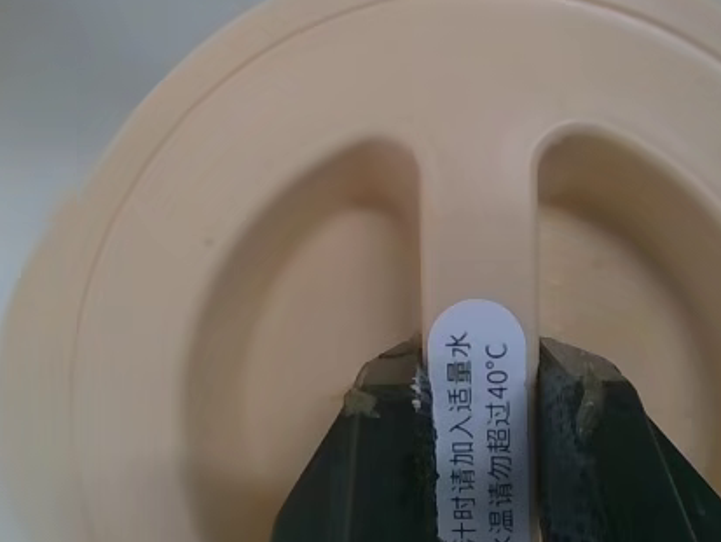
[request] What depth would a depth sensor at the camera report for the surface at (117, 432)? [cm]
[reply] 9.8
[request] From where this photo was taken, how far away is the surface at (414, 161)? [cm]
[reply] 9.5
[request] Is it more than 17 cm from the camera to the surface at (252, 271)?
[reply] no
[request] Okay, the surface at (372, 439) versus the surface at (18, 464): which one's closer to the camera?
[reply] surface at (372, 439)
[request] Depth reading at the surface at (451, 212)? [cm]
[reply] 9.2
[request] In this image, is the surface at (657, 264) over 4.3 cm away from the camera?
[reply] yes
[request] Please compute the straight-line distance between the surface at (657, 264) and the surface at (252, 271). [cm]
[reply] 6.2
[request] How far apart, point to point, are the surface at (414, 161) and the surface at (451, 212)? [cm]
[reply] 0.9
